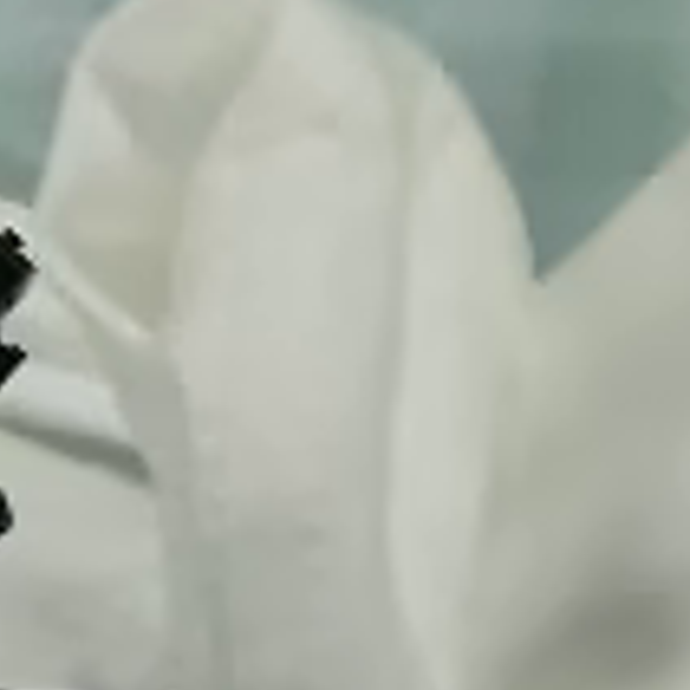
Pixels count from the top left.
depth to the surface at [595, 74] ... 41.7 cm
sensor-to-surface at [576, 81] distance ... 42.0 cm
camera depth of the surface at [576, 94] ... 41.9 cm
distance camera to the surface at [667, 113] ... 40.6 cm
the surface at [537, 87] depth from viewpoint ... 42.4 cm
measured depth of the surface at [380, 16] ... 45.1 cm
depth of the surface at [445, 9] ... 44.1 cm
